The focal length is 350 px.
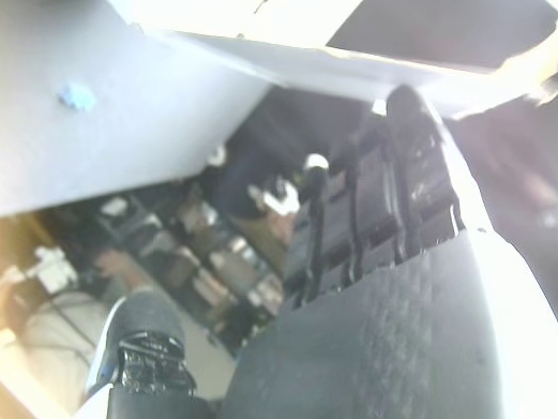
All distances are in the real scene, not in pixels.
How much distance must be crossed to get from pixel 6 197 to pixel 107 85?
17.6 cm

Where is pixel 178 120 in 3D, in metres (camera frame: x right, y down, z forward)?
(-0.161, -0.143, 0.598)

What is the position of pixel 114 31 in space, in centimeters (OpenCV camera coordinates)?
(-15.7, -17.0, 36.3)

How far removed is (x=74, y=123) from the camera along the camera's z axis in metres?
0.423

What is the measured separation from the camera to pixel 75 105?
1.291ft

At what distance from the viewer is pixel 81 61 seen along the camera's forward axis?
1.190 feet

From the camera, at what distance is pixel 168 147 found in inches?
25.37

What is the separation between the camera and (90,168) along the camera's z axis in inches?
20.39

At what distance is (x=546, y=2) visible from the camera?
1.211 ft

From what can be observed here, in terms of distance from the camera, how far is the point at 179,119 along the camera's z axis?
23.56 inches

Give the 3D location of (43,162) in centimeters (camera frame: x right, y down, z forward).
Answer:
(-27.0, -5.3, 43.6)

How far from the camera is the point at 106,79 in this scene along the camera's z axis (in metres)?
0.406

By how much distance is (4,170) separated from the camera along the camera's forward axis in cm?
39.9
